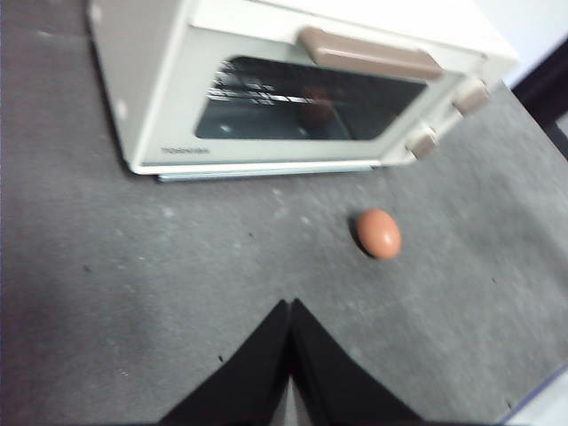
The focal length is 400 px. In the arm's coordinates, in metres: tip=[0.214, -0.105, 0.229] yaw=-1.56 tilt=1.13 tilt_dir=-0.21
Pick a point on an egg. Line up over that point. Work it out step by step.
Egg: at (380, 232)
Where the gripper would land: below the image
Offset right in the image ≈ 0.184 m
Offset up in the image ≈ 0.216 m
Image right, in the arm's axes = (cos(yaw), sin(yaw)) = (cos(-1.56), sin(-1.56)) = (0.011, -1.000)
Image up, in the arm's axes = (-sin(yaw), cos(yaw)) = (1.000, 0.011)
Move = offset right × image right + offset up × image up = 0.184 × (0.011, -1.000) + 0.216 × (1.000, 0.011) = (0.218, -0.182) m
Target = tip + move = (0.214, -0.105) + (0.218, -0.182) = (0.432, -0.287) m
Length of the move = √(0.218² + (-0.182)²) = 0.284 m
Lined up already (within 0.02 m)? 0.284 ≥ 0.02, so no
